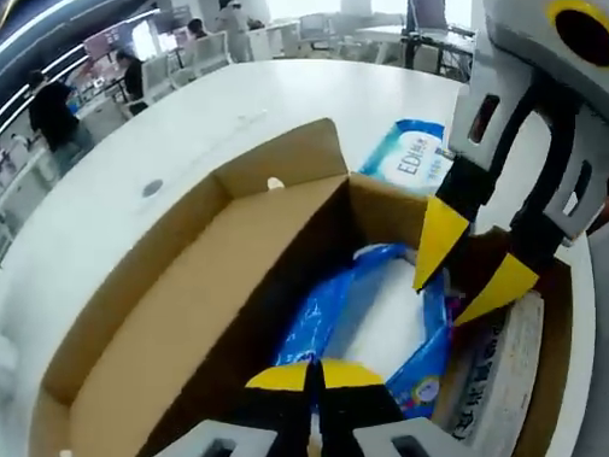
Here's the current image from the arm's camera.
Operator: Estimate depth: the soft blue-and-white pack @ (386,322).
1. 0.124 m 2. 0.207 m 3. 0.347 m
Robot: 1
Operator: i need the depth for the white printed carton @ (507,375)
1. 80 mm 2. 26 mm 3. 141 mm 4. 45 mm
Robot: 1
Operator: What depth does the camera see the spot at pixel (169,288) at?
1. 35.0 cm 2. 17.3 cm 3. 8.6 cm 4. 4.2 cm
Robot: 2
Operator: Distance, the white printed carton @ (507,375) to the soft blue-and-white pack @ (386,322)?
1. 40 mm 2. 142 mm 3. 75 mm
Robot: 3
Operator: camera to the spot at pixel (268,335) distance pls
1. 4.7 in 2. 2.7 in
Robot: 1
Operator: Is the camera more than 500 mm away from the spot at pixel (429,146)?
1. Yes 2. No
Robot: 2
